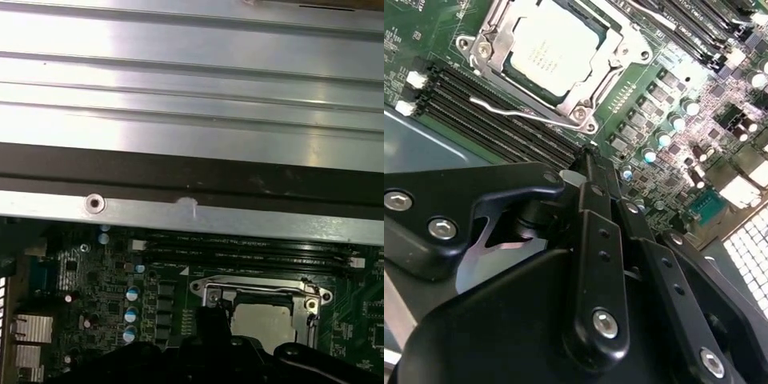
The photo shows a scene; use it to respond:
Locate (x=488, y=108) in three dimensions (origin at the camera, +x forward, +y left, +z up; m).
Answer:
(0.209, 0.058, 0.056)

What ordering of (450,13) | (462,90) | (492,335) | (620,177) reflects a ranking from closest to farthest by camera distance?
1. (492,335)
2. (450,13)
3. (462,90)
4. (620,177)

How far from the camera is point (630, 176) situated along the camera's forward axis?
22.9 centimetres

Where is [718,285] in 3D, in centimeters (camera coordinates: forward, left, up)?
(10.3, -4.6, -3.0)

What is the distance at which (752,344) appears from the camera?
0.085 m

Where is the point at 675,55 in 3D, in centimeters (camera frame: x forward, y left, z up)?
(19.4, -6.1, 8.4)

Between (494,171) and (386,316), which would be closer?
(386,316)

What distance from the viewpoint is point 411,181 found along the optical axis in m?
0.082

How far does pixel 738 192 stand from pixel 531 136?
0.145m

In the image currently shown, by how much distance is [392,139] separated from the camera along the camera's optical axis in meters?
0.201

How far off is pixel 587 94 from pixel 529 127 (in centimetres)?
4.6

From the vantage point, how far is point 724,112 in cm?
21.4

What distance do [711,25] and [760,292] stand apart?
0.157m

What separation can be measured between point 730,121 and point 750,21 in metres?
0.059

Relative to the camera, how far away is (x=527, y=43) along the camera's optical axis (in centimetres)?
18.3

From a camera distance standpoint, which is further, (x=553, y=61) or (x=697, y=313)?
(x=553, y=61)

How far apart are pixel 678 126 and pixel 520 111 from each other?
10.5cm

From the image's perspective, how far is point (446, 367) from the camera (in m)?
0.051

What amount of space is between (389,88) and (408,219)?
0.571 feet

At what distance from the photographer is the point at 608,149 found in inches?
8.94

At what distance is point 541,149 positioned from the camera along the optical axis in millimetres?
225

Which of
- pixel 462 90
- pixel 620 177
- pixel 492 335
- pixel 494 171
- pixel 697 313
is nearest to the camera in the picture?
pixel 492 335

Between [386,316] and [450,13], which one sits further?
[450,13]
